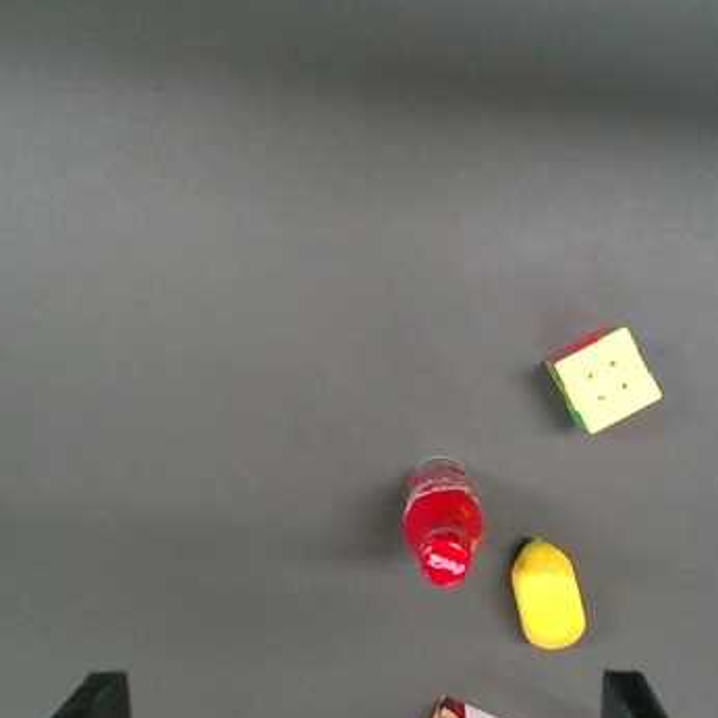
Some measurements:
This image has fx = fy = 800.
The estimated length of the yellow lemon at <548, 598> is 8.2cm.
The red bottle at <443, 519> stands 18.6cm high.
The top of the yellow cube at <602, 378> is 5.2cm above the table.
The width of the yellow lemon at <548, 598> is 4.4cm.
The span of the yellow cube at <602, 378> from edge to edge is 5.9cm.
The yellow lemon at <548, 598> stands 4.4cm high.
